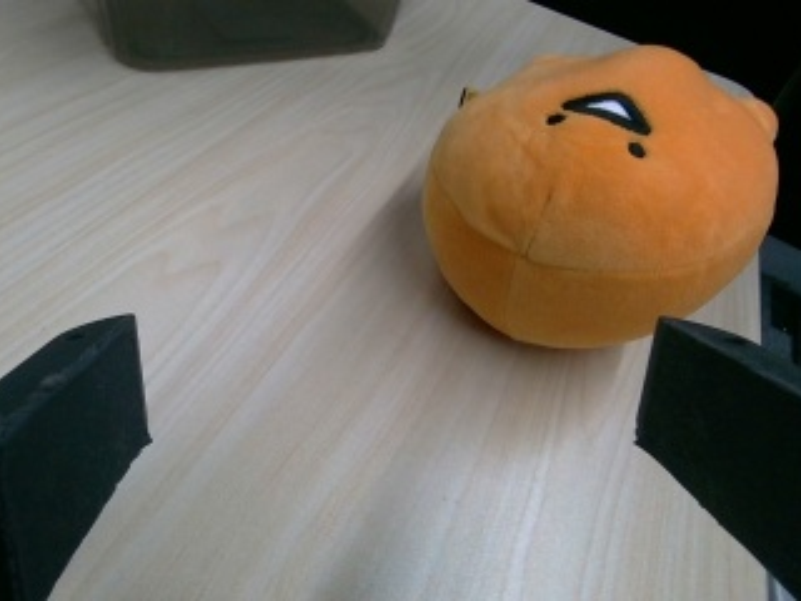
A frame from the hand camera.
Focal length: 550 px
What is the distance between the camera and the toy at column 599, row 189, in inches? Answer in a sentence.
The camera sees the toy at column 599, row 189 at a depth of 6.5 in.
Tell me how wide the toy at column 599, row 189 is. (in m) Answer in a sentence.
A gripper closing on the toy at column 599, row 189 needs an opening of about 0.118 m.
